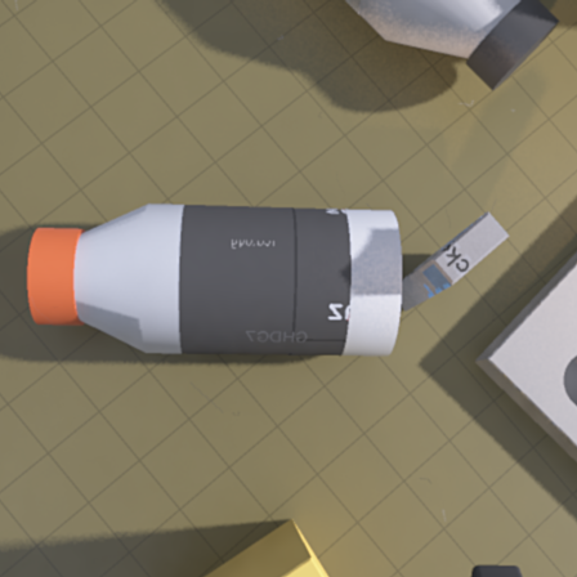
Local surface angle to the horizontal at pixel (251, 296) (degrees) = 21
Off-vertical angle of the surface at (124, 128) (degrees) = 90
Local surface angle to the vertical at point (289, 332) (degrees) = 40
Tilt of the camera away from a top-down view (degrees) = 9
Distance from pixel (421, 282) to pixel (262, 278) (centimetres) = 5
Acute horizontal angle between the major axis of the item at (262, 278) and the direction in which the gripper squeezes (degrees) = 1
